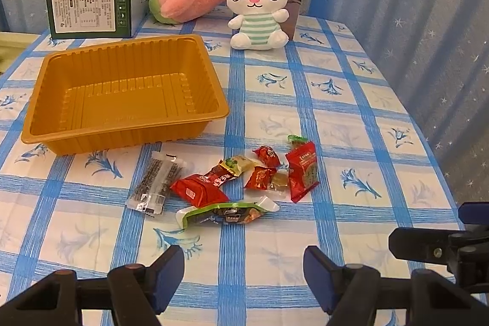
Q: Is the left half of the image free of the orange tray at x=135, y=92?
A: No.
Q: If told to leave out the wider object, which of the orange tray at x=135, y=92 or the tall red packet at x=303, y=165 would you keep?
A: The tall red packet.
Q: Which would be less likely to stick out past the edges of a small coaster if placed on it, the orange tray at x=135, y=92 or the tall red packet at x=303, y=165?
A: The tall red packet.
